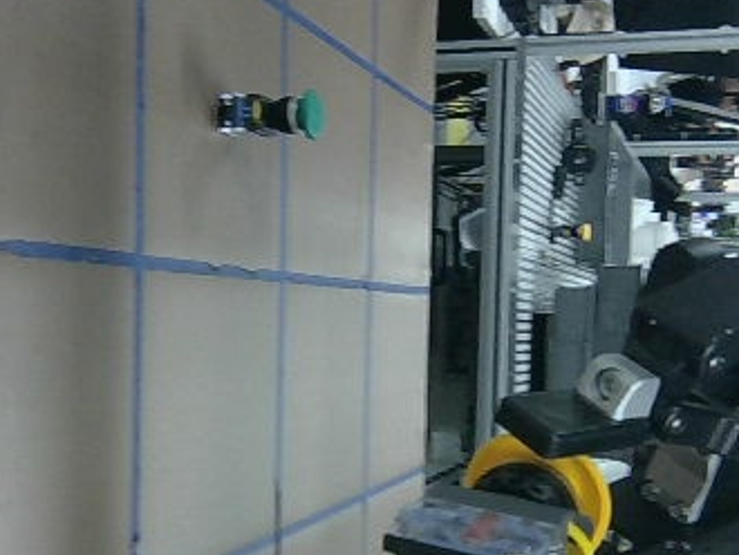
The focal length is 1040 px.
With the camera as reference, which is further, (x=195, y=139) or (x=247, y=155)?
(x=247, y=155)

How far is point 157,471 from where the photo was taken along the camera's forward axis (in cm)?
75.7

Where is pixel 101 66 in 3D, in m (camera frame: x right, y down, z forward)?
(-0.174, -0.137, 0.687)

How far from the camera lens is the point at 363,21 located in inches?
44.90

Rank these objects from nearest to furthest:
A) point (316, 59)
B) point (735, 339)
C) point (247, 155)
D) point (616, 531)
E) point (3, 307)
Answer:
1. point (735, 339)
2. point (616, 531)
3. point (3, 307)
4. point (247, 155)
5. point (316, 59)

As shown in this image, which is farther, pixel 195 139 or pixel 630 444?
pixel 195 139

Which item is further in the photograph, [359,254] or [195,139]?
[359,254]

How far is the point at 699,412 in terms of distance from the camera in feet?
1.056

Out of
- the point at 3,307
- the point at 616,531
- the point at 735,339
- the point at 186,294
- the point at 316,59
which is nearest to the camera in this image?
the point at 735,339

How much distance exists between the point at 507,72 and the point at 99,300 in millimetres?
1456

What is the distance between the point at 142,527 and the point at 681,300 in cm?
52.0

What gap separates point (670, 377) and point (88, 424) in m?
0.455

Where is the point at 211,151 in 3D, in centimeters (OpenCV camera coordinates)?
(-12.4, -9.9, 82.8)

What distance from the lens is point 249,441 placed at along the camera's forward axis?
902 mm

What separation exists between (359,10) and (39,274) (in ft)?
1.972

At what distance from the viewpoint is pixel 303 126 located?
33.22 inches

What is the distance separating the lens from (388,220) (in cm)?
123.2

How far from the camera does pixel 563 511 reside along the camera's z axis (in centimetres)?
31.7

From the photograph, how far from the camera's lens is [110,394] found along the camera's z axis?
2.293 ft

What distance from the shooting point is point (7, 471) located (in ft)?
1.968

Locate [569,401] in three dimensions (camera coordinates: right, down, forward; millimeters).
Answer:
(62, 39, 322)

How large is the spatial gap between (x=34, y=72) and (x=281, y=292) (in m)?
0.378

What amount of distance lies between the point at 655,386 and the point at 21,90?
1.422 ft
